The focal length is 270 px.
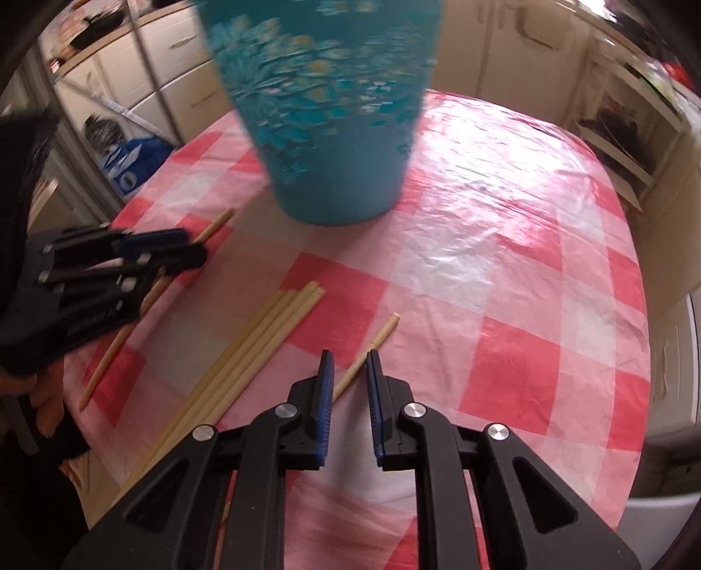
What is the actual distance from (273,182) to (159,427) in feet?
0.532

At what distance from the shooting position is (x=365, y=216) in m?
0.168

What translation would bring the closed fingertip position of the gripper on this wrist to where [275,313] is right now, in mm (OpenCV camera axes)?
(-42, -26, 12)

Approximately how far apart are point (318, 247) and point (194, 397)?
0.114 metres

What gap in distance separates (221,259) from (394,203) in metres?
0.122

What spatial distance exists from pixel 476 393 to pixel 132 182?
818 millimetres

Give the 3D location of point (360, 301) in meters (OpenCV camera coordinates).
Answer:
(0.005, 0.004, 0.146)

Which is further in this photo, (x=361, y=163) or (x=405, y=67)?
(x=361, y=163)

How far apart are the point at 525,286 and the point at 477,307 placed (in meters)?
0.041

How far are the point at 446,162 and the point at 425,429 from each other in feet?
0.687

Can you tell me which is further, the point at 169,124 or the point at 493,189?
the point at 169,124

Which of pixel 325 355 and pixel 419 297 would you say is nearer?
pixel 325 355

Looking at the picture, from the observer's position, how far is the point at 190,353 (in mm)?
132

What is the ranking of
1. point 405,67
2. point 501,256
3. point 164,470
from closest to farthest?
1. point 164,470
2. point 405,67
3. point 501,256

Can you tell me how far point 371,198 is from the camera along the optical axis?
155 mm

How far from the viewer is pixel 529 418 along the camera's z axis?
107 mm

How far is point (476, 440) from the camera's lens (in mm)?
66

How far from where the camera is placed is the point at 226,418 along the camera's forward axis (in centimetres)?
11.6

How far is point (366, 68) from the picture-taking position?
0.078 meters

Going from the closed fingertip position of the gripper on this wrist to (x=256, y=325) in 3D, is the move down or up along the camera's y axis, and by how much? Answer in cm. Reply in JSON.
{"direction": "up", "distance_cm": 1.9}

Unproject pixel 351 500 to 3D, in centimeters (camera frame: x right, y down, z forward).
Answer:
(0.0, 9.4, 9.7)

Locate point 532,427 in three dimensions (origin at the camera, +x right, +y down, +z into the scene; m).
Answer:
(0.095, 0.070, 0.105)

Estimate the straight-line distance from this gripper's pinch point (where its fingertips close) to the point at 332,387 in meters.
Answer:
0.027

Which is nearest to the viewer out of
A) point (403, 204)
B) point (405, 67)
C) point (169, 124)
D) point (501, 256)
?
point (405, 67)

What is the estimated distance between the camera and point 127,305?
0.085 m

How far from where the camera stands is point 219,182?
0.200 meters

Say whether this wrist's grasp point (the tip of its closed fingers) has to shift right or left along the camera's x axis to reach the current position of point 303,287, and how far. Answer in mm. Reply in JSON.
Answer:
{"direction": "left", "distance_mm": 27}
